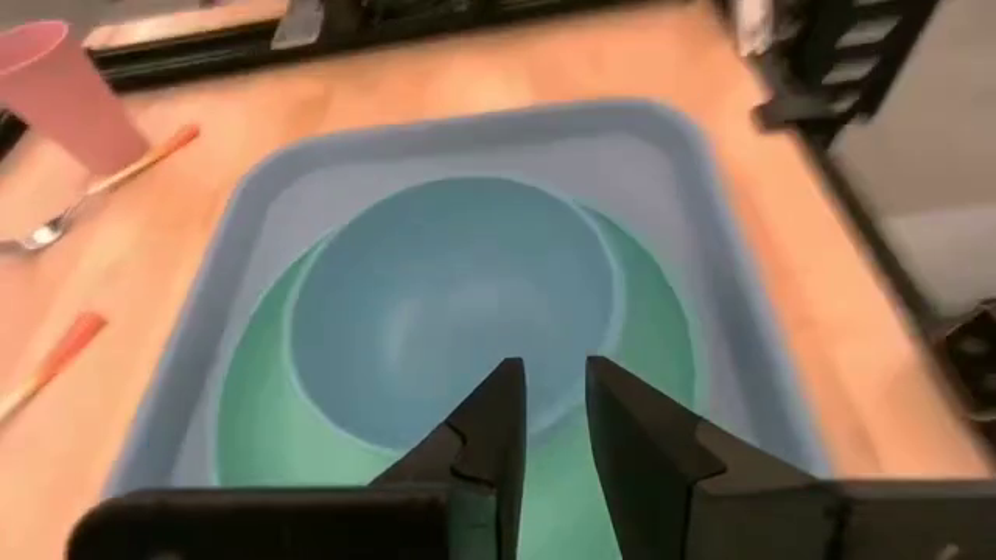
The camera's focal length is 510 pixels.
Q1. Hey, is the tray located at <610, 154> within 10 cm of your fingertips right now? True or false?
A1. False.

